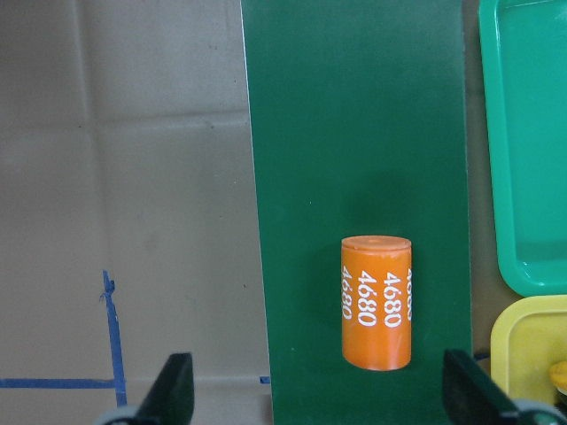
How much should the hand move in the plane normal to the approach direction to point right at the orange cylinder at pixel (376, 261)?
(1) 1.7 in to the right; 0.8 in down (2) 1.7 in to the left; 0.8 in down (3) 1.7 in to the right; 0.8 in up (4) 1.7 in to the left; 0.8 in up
3
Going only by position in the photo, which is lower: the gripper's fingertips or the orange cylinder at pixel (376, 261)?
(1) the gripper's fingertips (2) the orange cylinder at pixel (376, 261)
1
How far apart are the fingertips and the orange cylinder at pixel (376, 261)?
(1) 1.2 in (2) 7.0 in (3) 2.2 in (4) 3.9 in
4
